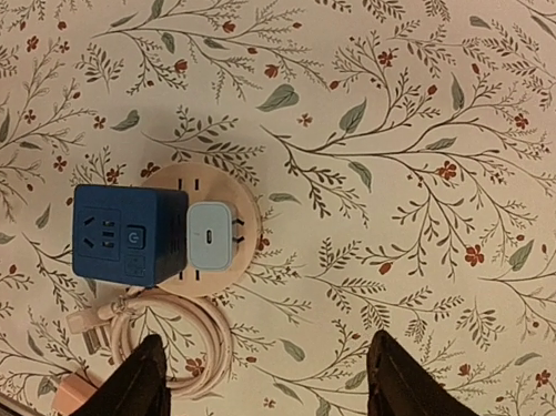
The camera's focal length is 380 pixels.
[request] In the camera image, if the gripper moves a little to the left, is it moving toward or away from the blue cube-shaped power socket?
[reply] toward
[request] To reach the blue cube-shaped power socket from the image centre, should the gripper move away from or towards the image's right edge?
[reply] away from
